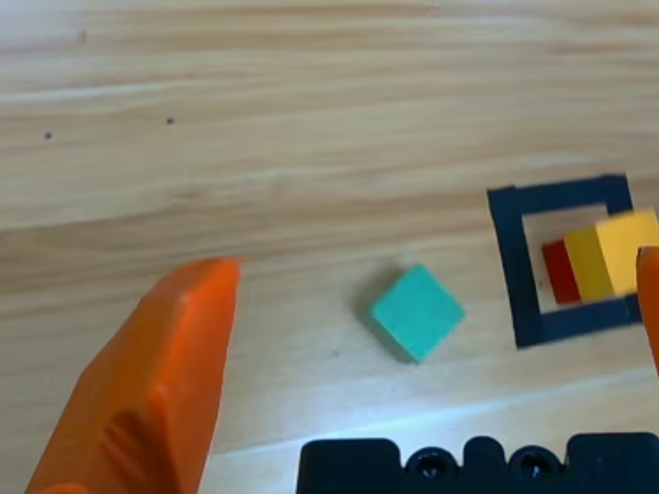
**Jaw opening for the green block at pixel [417, 312]?
a. 6.7 centimetres
b. 2.5 centimetres
c. 4.1 centimetres**
c

**In this image, which is closer: the square at pixel [510, 203] or the green block at pixel [417, 312]?
a. the green block
b. the square**
a

**Work out how far the yellow cube at pixel [600, 250] is from the camera's viewpoint.
a. 37.1 centimetres
b. 22.1 centimetres
c. 62.4 centimetres
d. 13.1 centimetres**
a

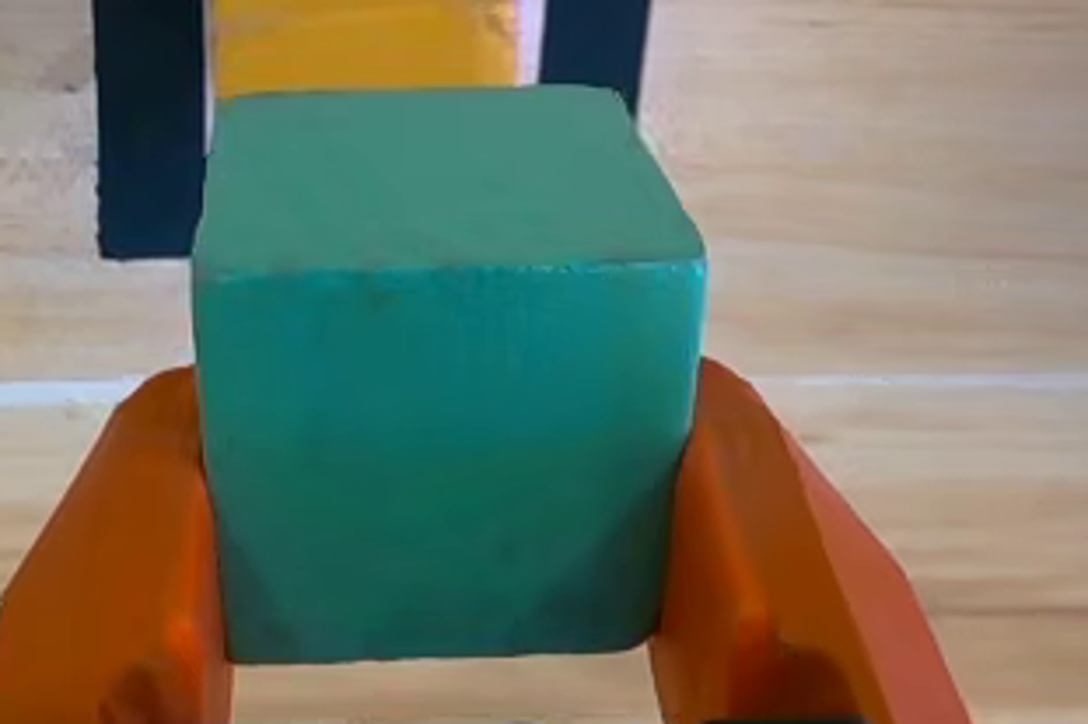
**Work out how far the green block at pixel [442, 278] is from the camera's viewpoint.
a. 10.2 centimetres
b. 22.3 centimetres
c. 2.1 centimetres
d. 4.7 centimetres**
a

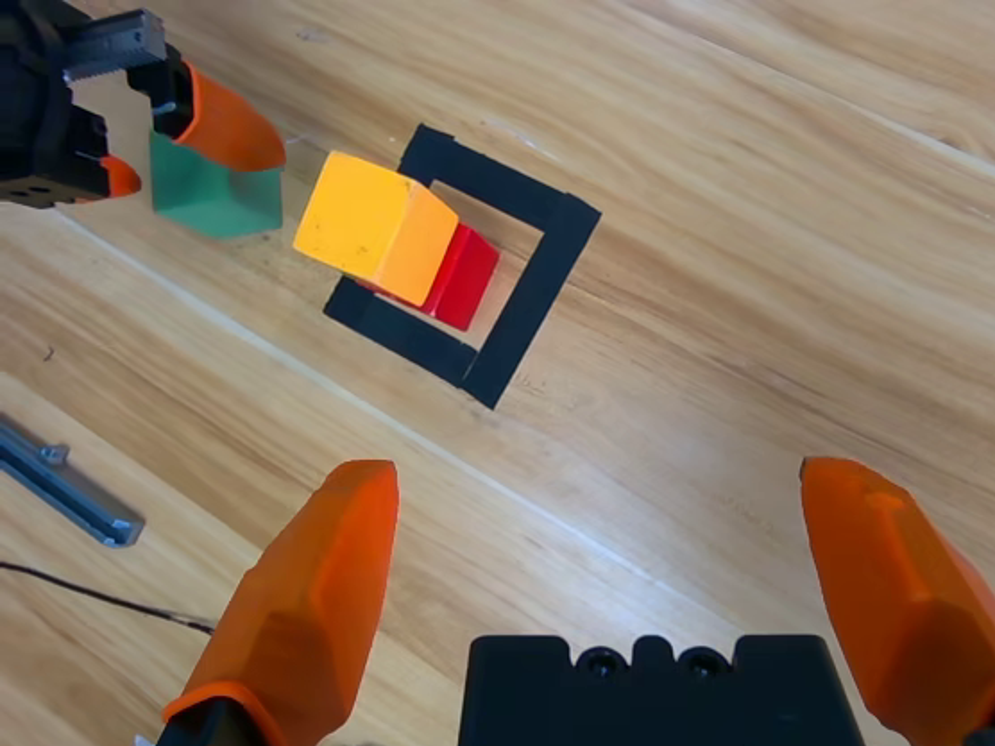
**Work out how far the yellow cube at pixel [376, 224] is from the camera's viewpoint.
a. 15.8 centimetres
b. 25.3 centimetres
c. 9.9 centimetres**
b

